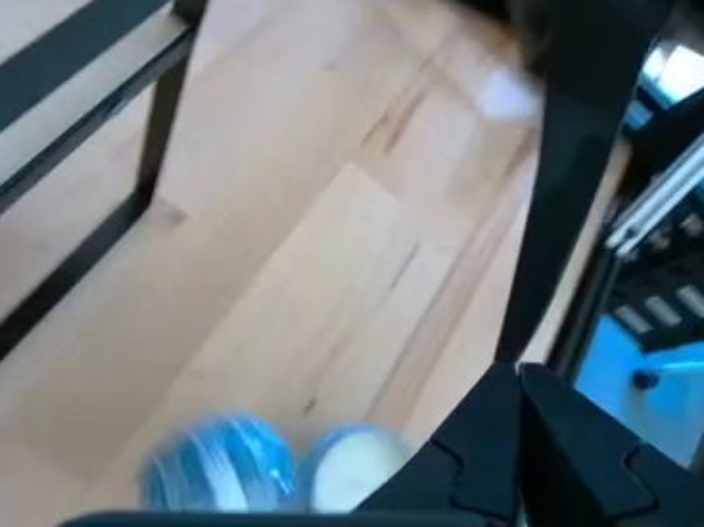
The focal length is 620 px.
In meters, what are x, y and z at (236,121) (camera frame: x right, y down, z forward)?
(-0.064, -0.082, 0.376)

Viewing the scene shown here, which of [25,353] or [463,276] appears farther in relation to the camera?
[463,276]

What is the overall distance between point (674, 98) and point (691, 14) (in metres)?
0.473

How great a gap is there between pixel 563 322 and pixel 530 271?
34.0 cm

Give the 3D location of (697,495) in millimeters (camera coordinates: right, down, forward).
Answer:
(34, 23, 56)

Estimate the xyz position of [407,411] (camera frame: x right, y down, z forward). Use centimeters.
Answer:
(3.4, 8.7, 36.2)

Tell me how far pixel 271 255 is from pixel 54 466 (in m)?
0.143

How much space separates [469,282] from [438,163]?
0.086 meters

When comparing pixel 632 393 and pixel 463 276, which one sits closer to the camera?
pixel 463 276

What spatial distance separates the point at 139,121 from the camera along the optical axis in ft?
1.157

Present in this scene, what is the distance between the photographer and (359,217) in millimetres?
390

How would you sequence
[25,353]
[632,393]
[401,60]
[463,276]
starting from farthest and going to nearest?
[632,393] > [401,60] > [463,276] > [25,353]

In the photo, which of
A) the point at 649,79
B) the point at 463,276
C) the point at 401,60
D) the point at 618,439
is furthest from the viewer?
the point at 649,79

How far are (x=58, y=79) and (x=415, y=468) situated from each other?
0.433ft

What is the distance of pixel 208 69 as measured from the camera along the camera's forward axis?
1.244ft

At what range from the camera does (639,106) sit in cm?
52.1

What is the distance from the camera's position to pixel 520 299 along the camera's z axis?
0.123 meters

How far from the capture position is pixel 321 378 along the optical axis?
348 mm

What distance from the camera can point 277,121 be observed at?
38.7cm

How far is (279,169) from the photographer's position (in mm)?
377

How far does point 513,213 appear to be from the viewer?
445 millimetres

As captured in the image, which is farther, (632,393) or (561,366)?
(632,393)

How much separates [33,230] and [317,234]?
140 mm
